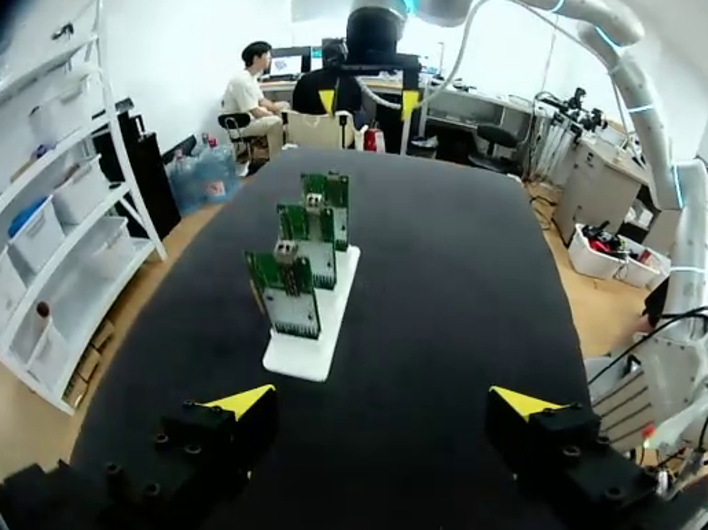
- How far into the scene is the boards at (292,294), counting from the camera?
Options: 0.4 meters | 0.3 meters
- 0.3 meters
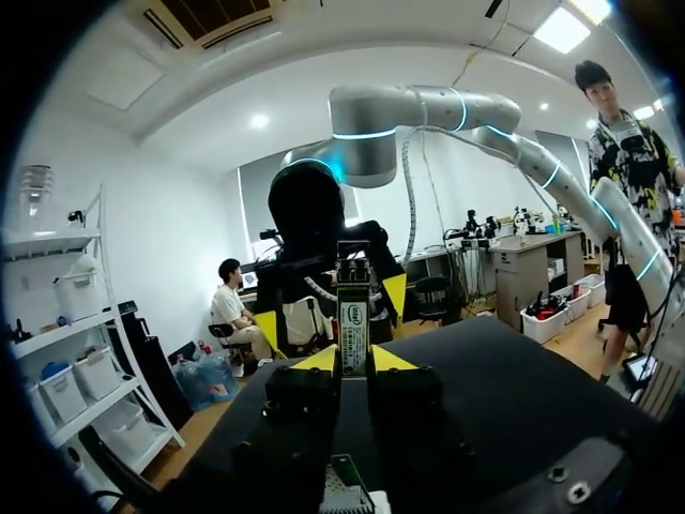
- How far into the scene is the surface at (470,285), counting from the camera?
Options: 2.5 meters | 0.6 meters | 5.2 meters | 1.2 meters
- 2.5 meters
